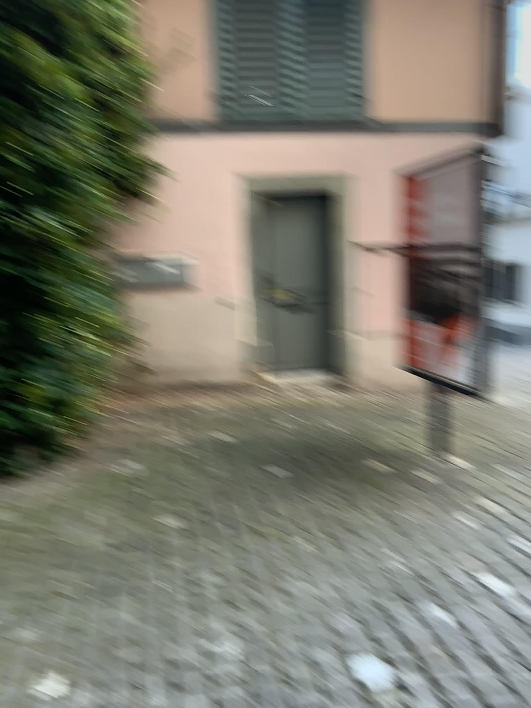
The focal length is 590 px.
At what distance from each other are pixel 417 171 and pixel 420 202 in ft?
0.64

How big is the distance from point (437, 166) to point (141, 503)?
2.57 meters

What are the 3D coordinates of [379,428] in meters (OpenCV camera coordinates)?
(0.88, 0.63, 4.49)

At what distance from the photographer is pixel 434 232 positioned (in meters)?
3.54

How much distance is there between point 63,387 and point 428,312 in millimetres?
2369

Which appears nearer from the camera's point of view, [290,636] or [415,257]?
[290,636]

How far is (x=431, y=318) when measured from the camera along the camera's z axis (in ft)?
12.0

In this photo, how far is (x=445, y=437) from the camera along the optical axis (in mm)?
4289

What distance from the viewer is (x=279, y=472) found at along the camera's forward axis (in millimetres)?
3531

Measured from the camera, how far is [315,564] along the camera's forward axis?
8.02ft

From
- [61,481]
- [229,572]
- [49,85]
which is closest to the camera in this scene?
[229,572]

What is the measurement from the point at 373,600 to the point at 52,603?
1.18 meters

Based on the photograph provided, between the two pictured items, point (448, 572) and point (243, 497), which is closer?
point (448, 572)

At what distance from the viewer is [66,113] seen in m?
3.69

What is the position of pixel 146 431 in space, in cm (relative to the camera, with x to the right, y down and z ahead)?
(-87, 63, 434)

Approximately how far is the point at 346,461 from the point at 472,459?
0.84 meters

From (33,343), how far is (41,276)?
0.43 meters

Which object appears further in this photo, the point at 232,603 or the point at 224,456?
the point at 224,456

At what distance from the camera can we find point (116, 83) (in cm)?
442

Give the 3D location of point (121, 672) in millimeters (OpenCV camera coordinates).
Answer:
(-437, 999, 1800)

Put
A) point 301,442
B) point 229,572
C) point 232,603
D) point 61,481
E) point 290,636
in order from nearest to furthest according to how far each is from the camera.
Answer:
1. point 290,636
2. point 232,603
3. point 229,572
4. point 61,481
5. point 301,442

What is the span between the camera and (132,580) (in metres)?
2.31

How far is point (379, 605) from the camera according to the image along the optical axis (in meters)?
2.14
